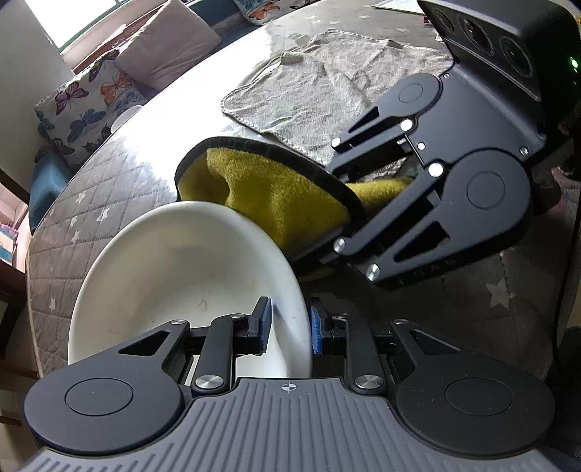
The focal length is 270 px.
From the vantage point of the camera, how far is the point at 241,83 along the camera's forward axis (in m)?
0.37

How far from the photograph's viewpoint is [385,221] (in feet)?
0.41

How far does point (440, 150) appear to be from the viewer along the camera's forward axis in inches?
4.40

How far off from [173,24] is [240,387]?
1845 millimetres

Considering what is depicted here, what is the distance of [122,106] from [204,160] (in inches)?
60.41

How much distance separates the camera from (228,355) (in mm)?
76

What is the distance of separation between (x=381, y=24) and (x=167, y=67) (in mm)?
1388

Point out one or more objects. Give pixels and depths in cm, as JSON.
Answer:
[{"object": "white bowl", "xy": [174, 276], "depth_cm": 22.2}]

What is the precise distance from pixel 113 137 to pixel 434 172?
0.56 m

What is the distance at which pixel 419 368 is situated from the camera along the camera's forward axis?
0.209 ft

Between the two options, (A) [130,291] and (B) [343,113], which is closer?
(A) [130,291]

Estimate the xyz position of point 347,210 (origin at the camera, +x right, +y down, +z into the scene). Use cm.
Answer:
(3.1, -1.5, 14.4)

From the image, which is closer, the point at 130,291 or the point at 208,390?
the point at 208,390

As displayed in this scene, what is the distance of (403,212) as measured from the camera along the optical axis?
0.12 meters

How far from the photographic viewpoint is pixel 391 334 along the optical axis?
0.296 ft

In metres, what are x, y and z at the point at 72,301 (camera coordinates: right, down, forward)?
(-0.281, 0.081, 0.261)

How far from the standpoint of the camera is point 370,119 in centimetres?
16.6
